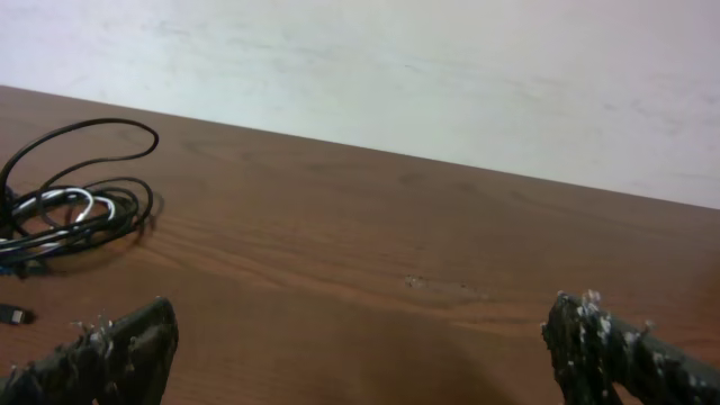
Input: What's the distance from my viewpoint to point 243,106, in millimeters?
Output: I'd say 619 millimeters.
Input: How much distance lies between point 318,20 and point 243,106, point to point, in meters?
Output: Best guess: 0.192 meters.
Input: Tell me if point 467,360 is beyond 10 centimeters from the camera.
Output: Yes.
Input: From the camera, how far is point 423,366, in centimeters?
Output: Its depth is about 27.5 centimeters.
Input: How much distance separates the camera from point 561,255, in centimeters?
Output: Estimated at 41.4 centimeters.
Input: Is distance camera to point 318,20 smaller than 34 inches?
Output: Yes.
